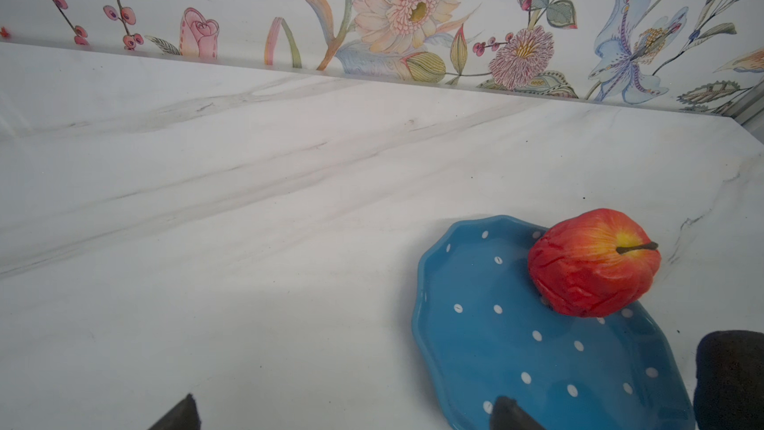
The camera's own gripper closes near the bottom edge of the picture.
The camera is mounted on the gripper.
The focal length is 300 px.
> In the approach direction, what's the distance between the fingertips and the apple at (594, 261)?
10.2 centimetres.
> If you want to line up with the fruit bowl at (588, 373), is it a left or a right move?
Right.
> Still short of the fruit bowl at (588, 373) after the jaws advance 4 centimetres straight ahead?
Yes.
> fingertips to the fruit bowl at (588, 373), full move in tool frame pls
17.3 centimetres to the right, 8.4 centimetres down and 8.9 centimetres forward.
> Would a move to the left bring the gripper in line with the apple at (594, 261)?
No.
